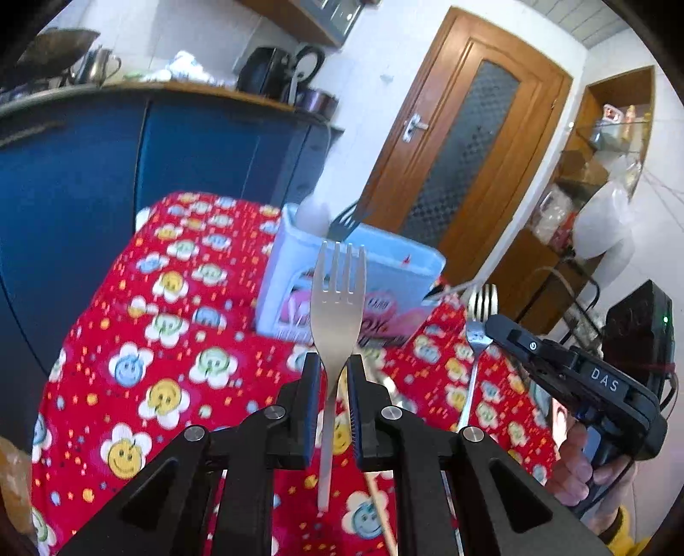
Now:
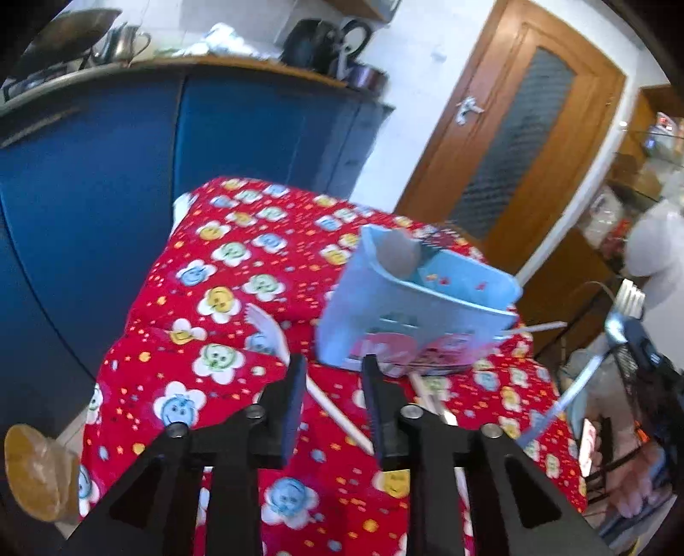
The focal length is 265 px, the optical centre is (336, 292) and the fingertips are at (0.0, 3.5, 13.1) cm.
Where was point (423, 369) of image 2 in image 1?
[360, 339]
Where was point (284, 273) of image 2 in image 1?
[227, 265]
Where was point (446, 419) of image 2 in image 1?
[386, 386]
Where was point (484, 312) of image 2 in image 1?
[403, 272]
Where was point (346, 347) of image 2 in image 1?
[276, 312]
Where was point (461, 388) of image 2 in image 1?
[399, 356]
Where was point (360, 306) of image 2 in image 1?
[282, 269]
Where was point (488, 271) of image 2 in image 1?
[413, 248]
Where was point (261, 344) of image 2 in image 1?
[205, 317]
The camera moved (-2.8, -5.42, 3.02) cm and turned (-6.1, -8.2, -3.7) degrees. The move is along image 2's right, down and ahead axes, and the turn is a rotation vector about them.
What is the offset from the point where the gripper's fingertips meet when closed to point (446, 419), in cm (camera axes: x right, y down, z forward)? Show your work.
Same point in image 1: (386, 386)
Lens distortion: too large to triangulate
Estimated depth ≈ 21.3 cm
Right of the camera ≈ 10.4 cm
Down from the camera ≈ 11.9 cm
Offset = (right, down, depth) - fingertips = (10.4, 11.9, 21.3) - (0.0, 3.5, 13.1) = (10.4, 8.4, 8.2) cm
Between the fingers? no
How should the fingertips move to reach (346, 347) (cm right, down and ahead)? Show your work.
Same point in image 1: (276, 312)
Lens distortion: small
With the camera's turn undone = (276, 312) rotated by (6.1, 8.2, 3.7) degrees = (315, 281)
Disparity in y = 281 - 347 = -66 px
Pixels from centre = 281 - 292 = -11 px
Depth = (focal length * move down - pixels from centre * move ahead) / disparity = (265 * (-5.42) - (-11) * 3.02) / (-66) = (-1436.3 - (-33.22)) / (-66) = -1403.08 / (-66) = 21.3 cm
Right of the camera = (x - centre x) * depth / focal length = (346 - 336) * 21.3 / 265 = 0.8 cm
Down from the camera = (y - centre y) * depth / focal length = (347 - 292) * 21.3 / 265 = 4.4 cm
Offset = (right, down, depth) - fingertips = (0.8, 4.4, 21.3) - (0.0, 3.5, 13.1) = (0.8, 0.9, 8.2) cm
Between the fingers? no
